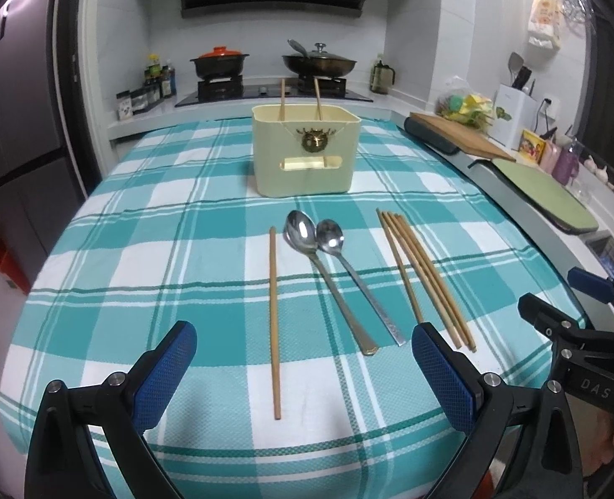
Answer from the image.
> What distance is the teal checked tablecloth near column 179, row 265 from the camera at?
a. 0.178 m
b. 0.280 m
b. 0.280 m
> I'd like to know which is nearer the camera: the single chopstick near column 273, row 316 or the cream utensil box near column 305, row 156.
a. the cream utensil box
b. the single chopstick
b. the single chopstick
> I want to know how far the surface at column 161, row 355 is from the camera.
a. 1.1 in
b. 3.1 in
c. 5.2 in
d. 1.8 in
b. 3.1 in
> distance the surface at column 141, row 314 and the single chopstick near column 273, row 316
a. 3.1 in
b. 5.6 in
b. 5.6 in
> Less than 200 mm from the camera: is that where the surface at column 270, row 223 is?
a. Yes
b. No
b. No
